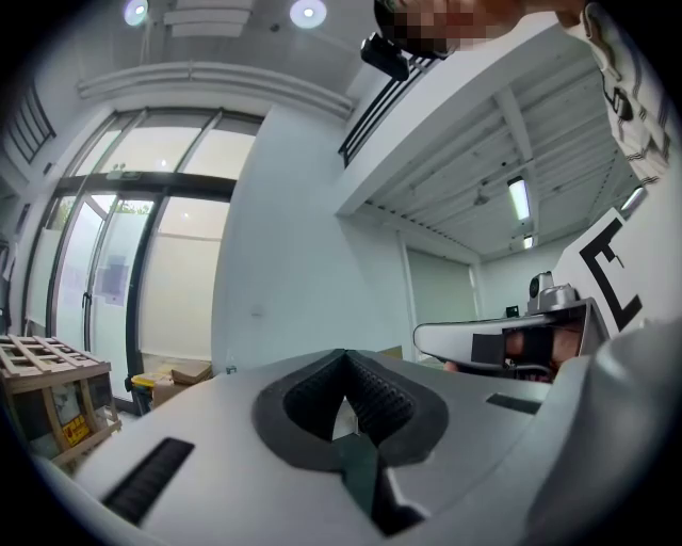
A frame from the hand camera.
Q: Find how much deeper the surface at (x=476, y=267) is than the surface at (x=400, y=230) in this image. (Unit: cm)
A: 181
Q: How much distance separates the camera from the surface at (x=402, y=335) in cm?
A: 196
Q: Tell me how far into the scene the surface at (x=311, y=230) sits, measured from the camera. (Unit: cm)
A: 167
Q: Looking at this photo, what's the depth of the surface at (x=253, y=353) in cm?
A: 113
Q: Estimate the camera's range to the surface at (x=439, y=213). (Unit: cm)
A: 229
Q: What distance is the surface at (x=440, y=215) from the camera at in cm?
A: 235
